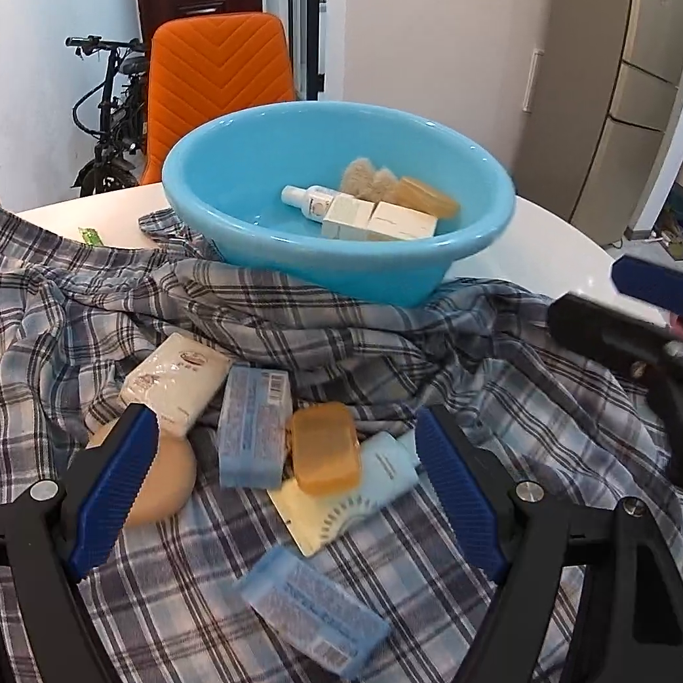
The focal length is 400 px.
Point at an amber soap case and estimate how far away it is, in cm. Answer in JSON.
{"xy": [325, 448], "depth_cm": 23.6}
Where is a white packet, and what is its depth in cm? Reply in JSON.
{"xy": [176, 383], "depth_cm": 26.2}
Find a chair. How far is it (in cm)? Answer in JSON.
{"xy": [219, 68], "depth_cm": 91.7}
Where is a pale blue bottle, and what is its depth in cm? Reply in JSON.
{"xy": [386, 465], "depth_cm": 23.6}
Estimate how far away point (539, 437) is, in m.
0.261
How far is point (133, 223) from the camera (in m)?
0.465
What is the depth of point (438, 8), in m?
1.206
